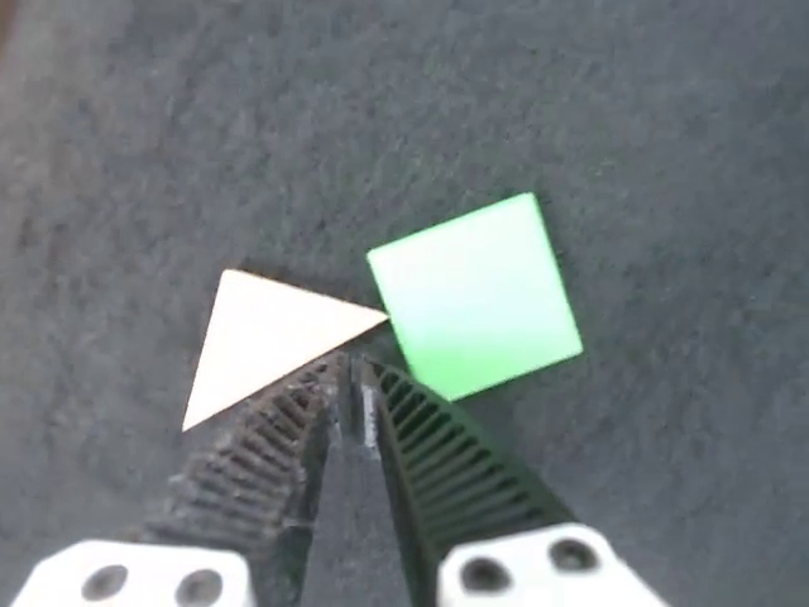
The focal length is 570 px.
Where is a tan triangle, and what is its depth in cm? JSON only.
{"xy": [271, 328], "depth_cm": 12.3}
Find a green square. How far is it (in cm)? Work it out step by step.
Position in the image: (470, 287)
Edge pixels: (394, 332), (558, 271)
Size in pixels = √((558 - 394)² + (332 - 271)²) = 175 px
Physical size ≈ 3.6 cm
Depth = focal length · physical size / size in pixels = 570 · 3.6 / 175 = 11.7 cm
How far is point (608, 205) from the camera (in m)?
0.120
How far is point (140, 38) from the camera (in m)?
0.105
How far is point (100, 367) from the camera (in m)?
0.127
